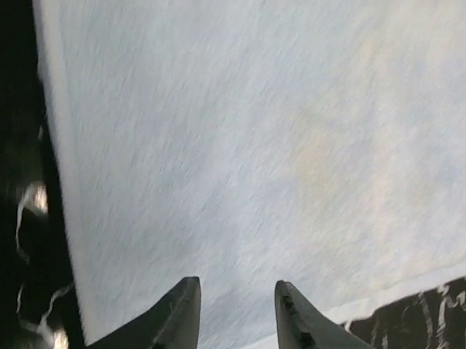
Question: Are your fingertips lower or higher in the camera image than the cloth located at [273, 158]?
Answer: lower

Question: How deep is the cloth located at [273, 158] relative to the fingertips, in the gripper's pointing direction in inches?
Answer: 3.3

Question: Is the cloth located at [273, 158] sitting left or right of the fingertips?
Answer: right

